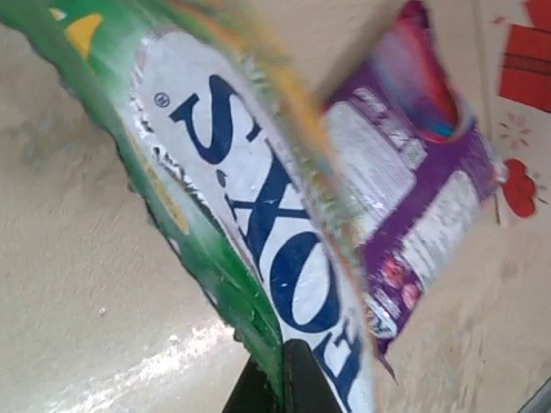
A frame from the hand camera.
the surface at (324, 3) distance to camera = 0.249 m
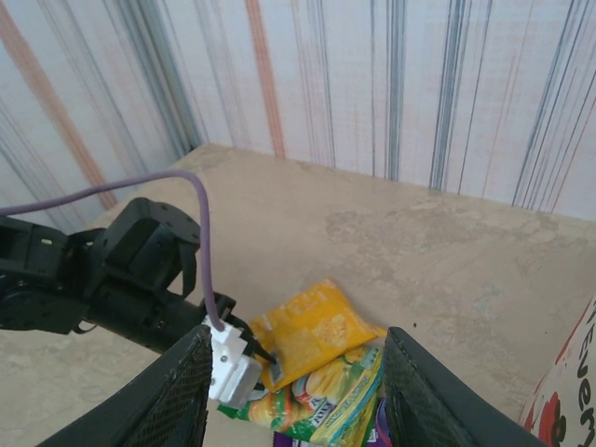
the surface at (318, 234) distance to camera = 0.628 m
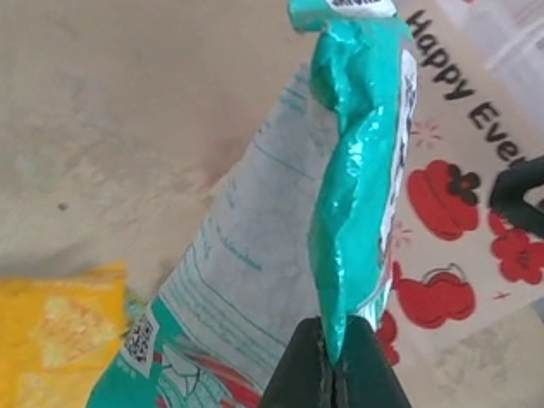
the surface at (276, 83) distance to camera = 0.730 m
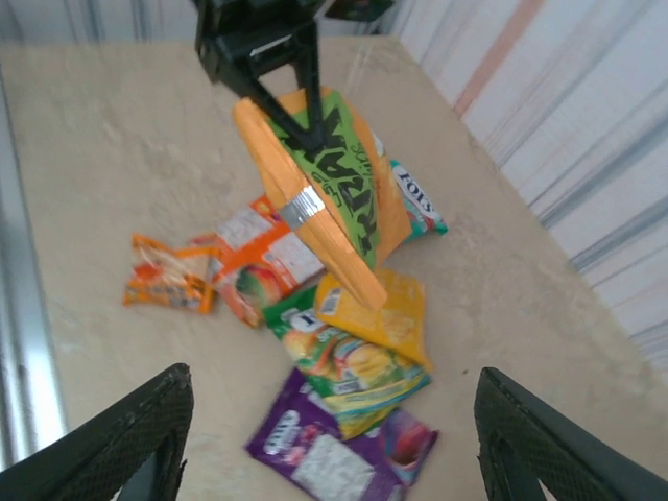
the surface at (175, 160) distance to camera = 0.552 m
